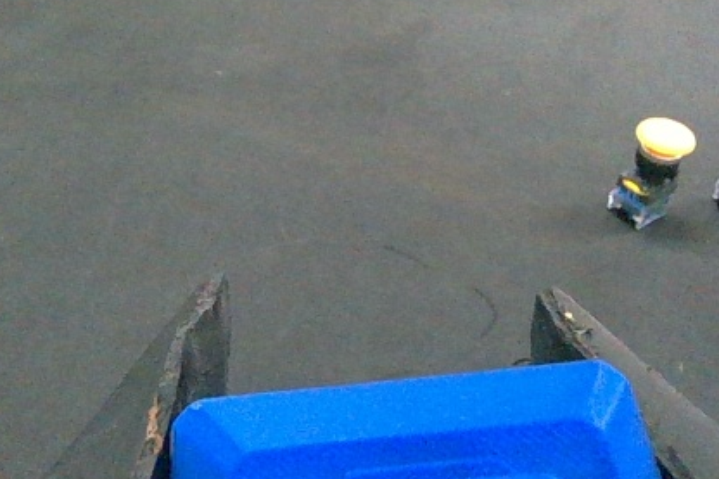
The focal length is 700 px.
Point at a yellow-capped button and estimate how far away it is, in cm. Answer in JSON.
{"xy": [666, 139], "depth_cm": 48.4}
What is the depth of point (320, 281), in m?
0.479
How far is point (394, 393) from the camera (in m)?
0.069
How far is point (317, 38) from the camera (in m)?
0.753
